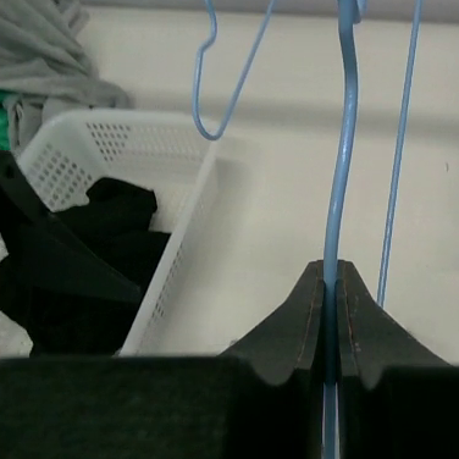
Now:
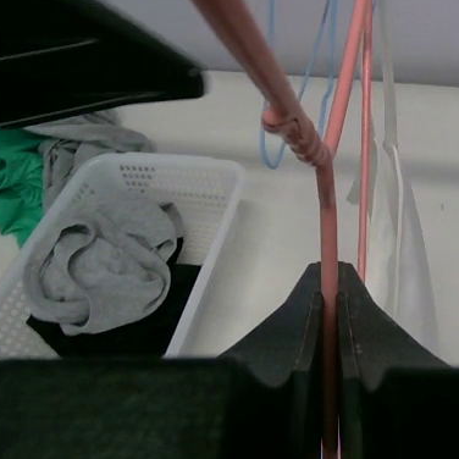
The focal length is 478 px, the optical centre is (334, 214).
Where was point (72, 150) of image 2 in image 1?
[39, 106]
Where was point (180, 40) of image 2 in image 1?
out of view
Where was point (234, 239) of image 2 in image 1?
[215, 205]
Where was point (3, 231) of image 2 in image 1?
out of view
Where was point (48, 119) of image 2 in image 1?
moved
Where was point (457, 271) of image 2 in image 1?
out of view
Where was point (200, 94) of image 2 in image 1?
moved
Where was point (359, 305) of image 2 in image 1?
on the gripper
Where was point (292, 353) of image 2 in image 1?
on the gripper
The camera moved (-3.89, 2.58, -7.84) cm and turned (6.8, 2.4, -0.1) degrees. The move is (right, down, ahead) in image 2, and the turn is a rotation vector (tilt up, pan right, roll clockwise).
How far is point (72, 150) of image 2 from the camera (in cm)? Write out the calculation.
In image 1: (39, 106)
Lens distortion: small
Without the rotation = (39, 106) rotated by (-6.8, -2.4, 0.1) degrees = (17, 162)
Parallax in x = 17 - 72 = -55 px
Pixels from centre = 17 - 334 = -317 px
Depth = (focal length * move right - pixels from centre * move ahead) / parallax = (478 * (-3.89) - (-317) * (-7.84)) / (-55) = (-1859.42 - 2485.28) / (-55) = -4344.7 / (-55) = 79.0 cm
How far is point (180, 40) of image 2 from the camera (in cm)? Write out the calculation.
In image 1: out of view, so can't triangulate
Estimated depth ~ 98.7 cm
